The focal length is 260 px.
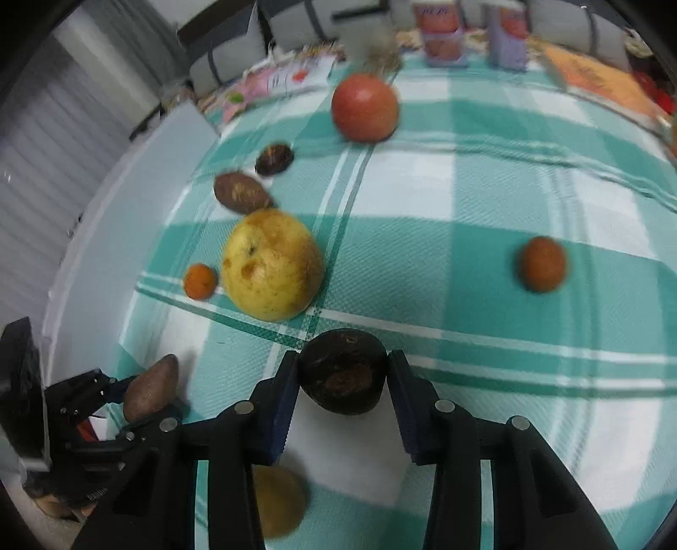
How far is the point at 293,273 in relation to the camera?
0.435 ft

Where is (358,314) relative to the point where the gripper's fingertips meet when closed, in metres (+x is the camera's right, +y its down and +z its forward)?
(0.008, -0.023, 0.022)

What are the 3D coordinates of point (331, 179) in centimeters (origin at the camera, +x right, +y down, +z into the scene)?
(-0.9, -9.3, 20.4)

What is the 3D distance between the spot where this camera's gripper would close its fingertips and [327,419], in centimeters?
3.6

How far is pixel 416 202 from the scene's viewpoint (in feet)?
0.550

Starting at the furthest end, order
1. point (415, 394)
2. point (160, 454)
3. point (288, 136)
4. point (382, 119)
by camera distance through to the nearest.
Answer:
1. point (288, 136)
2. point (382, 119)
3. point (415, 394)
4. point (160, 454)

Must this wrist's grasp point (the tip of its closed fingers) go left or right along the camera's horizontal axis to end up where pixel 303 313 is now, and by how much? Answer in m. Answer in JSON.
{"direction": "left", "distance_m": 0.026}

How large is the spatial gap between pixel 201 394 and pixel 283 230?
0.138 meters

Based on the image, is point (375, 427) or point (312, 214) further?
point (312, 214)

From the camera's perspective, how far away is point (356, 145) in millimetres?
214

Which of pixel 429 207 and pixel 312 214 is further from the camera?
pixel 312 214

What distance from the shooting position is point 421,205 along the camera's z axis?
16.6cm

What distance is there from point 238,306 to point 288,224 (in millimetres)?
53

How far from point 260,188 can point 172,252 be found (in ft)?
0.479

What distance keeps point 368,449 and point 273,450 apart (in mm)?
72

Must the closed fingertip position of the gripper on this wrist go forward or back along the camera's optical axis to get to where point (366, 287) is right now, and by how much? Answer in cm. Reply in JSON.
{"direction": "forward", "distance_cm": 2.7}

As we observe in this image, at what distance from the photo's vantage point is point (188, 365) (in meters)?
0.182

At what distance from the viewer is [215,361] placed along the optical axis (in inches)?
6.82

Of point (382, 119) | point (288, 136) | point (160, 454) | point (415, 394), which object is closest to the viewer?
point (160, 454)

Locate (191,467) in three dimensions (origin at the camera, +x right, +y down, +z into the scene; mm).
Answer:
(-50, 59, 61)

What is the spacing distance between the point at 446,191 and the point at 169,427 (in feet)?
0.658

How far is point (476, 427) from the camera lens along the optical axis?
6.4cm

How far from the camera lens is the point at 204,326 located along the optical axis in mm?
191

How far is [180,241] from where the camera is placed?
25.9cm

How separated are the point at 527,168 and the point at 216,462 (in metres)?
0.245

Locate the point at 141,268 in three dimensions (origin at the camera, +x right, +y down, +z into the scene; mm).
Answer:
(-274, -30, 276)

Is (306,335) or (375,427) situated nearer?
(375,427)
